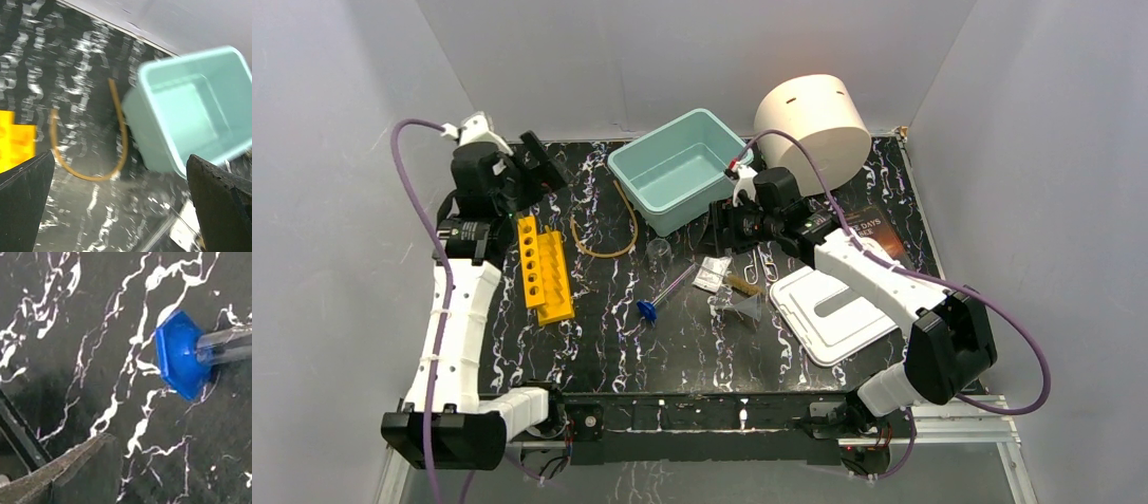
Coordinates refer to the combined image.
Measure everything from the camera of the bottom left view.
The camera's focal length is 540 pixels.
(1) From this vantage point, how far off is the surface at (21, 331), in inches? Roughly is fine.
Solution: 20 inches
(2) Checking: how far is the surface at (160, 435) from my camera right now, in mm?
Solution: 401 millimeters
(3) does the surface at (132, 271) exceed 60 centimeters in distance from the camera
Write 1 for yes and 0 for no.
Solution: 0
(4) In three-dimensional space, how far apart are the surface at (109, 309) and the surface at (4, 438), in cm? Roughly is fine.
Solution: 17 centimeters
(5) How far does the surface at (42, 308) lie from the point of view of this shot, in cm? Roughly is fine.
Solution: 50 centimeters
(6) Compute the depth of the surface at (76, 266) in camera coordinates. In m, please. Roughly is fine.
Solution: 0.47 meters
